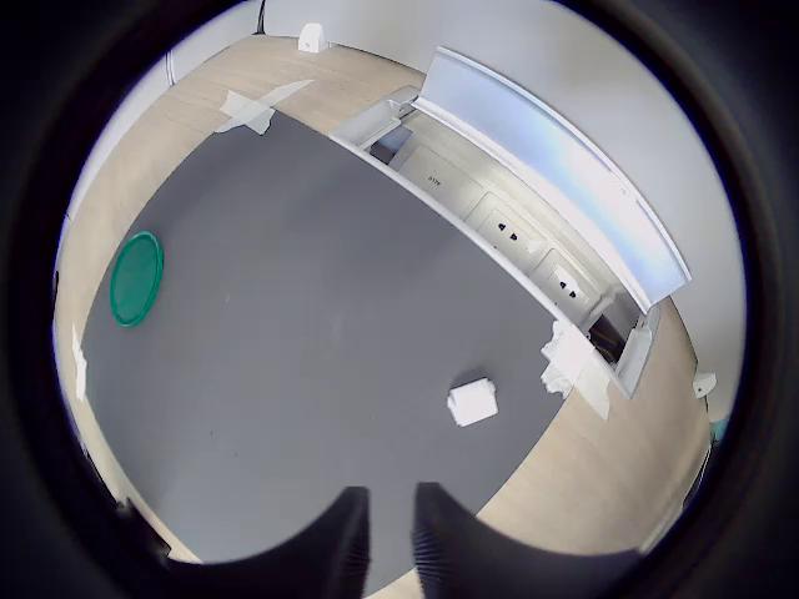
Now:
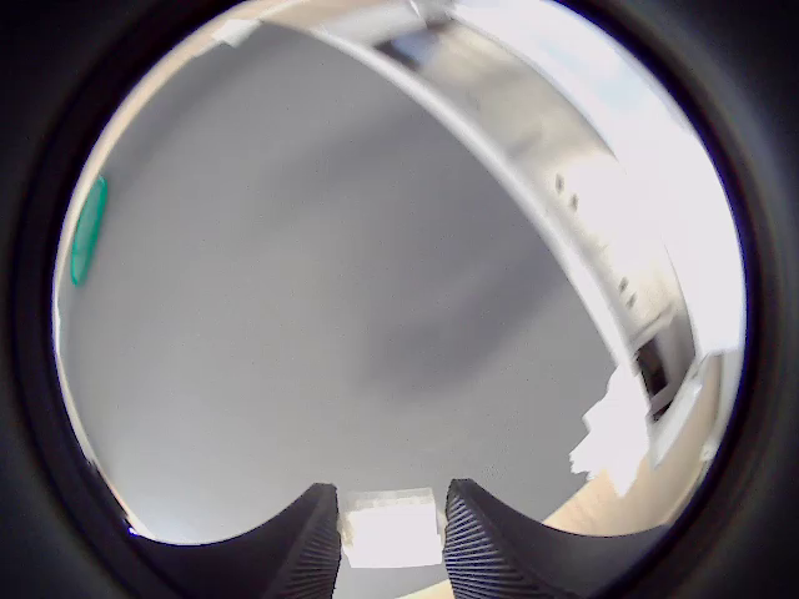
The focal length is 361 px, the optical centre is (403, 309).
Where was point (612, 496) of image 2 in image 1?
[595, 420]
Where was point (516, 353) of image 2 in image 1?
[484, 318]
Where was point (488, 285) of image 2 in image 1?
[461, 283]
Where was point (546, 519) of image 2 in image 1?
[544, 437]
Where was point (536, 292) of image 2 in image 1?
[488, 283]
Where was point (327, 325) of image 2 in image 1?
[378, 317]
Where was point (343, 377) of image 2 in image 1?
[392, 345]
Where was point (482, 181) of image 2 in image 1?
[447, 229]
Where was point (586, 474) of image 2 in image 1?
[560, 397]
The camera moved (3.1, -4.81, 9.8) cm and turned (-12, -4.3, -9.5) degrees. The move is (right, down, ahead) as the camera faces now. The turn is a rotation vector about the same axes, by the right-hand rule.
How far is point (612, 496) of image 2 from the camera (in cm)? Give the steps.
In image 1: (595, 420)
Lens distortion: too large to triangulate
Estimated depth ≈ 13.6 cm
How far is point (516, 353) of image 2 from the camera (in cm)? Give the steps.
In image 1: (484, 318)
Lens distortion: small
With the camera's turn undone = (484, 318) rotated by (12, 4.3, 9.5) degrees = (518, 258)
Disparity in y = 258 − 353 = -95 px
Pixels from centre = 258 − 309 = -51 px
Depth = (focal length × move down − pixels from centre × move ahead) / disparity = (361 × (-4.81) − (-51) × 9.8) / (-95) = (-1736.41 − (-499.8)) / (-95) = -1236.61 / (-95) = 13.0 cm
